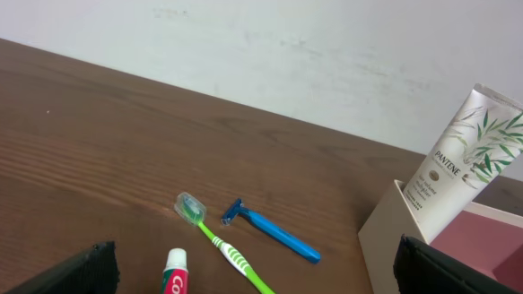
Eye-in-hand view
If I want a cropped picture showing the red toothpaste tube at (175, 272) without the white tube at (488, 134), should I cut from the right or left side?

right

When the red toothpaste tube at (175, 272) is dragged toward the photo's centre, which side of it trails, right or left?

left

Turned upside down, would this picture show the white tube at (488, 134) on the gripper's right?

no

